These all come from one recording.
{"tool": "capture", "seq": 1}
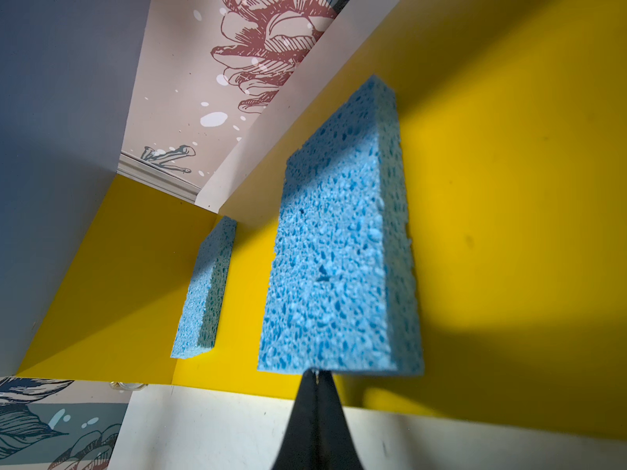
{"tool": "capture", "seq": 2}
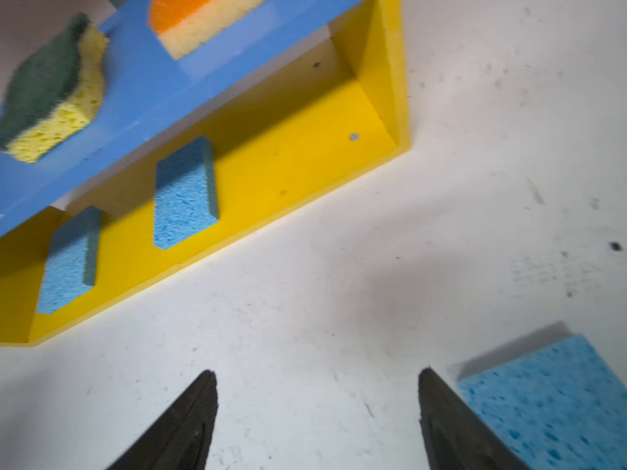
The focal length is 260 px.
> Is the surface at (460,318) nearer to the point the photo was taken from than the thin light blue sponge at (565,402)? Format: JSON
{"value": false}
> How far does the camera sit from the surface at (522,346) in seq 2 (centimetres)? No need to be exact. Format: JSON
{"value_cm": 17}
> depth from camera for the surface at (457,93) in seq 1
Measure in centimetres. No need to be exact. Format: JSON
{"value_cm": 10}
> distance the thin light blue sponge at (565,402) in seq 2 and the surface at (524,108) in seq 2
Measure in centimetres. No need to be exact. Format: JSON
{"value_cm": 21}
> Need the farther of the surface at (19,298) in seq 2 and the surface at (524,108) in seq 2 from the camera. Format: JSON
{"value": "surface at (19,298) in seq 2"}
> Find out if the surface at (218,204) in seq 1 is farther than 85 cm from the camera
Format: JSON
{"value": false}
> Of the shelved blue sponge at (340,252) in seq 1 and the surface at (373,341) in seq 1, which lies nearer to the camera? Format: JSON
{"value": "surface at (373,341) in seq 1"}
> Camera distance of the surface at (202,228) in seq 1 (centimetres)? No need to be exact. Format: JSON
{"value_cm": 35}
